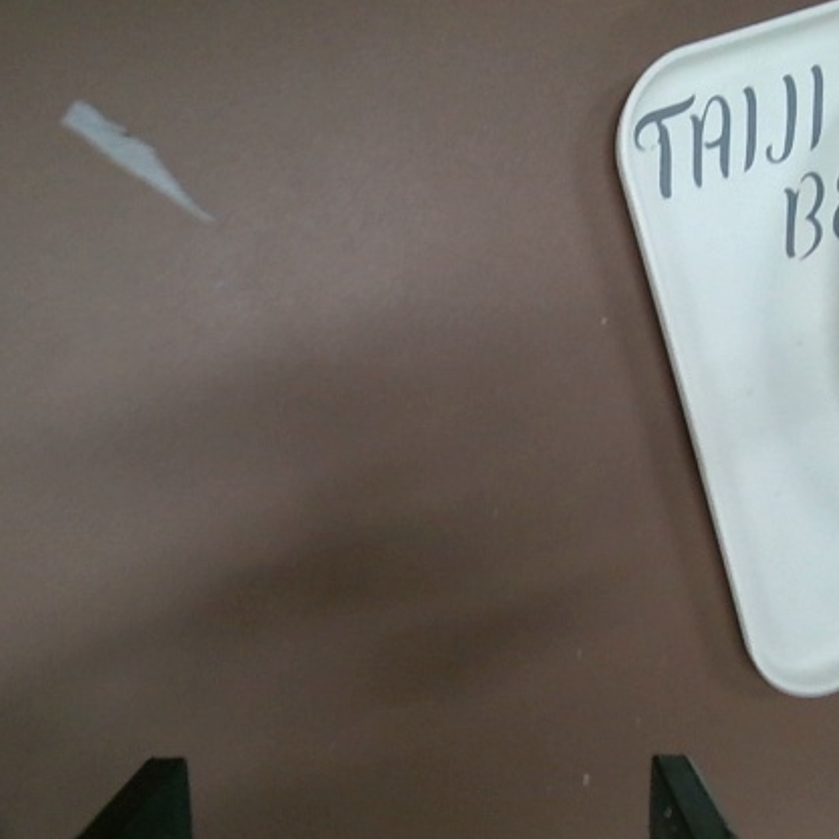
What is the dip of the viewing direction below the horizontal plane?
81 deg
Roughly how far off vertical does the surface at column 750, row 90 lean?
88 deg
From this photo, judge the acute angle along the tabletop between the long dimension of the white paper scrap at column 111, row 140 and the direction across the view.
34 deg
